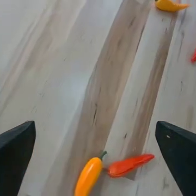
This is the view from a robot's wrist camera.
The arm brings its fingertips to the orange pepper @ (89, 175) by translating the gripper 0.3cm left, 7.0cm down and 3.7cm forward.
Seen from the gripper's frame, the fingertips reach the red pepper @ (130, 164) by moving 4.1cm right, 7.0cm down and 5.2cm forward.
